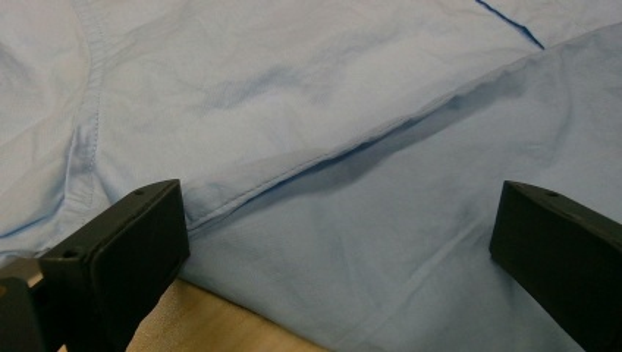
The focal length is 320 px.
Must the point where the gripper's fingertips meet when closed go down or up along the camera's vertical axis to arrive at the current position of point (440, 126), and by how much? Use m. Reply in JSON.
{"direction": "up", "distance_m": 0.024}

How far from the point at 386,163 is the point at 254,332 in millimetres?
59

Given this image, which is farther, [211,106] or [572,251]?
[211,106]

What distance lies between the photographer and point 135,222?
65mm

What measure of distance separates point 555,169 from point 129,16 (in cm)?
17.6

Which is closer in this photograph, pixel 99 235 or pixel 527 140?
pixel 99 235

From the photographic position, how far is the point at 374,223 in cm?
9.0

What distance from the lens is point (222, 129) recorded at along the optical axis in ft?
0.35

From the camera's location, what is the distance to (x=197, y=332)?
0.08m

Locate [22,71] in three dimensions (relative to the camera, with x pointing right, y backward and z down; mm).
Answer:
(-116, -127, -42)

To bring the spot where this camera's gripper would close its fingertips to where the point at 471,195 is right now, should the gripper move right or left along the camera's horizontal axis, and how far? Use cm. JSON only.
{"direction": "right", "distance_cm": 3.7}

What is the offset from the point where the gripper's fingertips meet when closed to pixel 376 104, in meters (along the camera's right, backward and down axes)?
(0.015, -0.005, -0.034)

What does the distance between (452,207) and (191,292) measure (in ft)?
0.25

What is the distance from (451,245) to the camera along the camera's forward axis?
8.7 cm

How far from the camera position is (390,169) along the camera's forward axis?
96mm

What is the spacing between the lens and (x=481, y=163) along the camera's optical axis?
0.319ft

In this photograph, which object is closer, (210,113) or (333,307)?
(333,307)

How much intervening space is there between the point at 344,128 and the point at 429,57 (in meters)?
0.05

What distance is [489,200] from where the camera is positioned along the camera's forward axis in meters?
0.09

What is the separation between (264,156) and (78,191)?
0.06 m

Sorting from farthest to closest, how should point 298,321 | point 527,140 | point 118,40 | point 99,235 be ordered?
1. point 118,40
2. point 527,140
3. point 298,321
4. point 99,235

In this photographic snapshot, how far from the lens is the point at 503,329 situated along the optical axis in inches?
3.10

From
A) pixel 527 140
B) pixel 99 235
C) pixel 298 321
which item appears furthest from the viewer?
pixel 527 140

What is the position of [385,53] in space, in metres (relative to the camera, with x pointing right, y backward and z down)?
(0.030, -0.129, -0.050)

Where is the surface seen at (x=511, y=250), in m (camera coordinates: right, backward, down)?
(0.050, -0.079, 0.018)

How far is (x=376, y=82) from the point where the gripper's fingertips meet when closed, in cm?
4.7
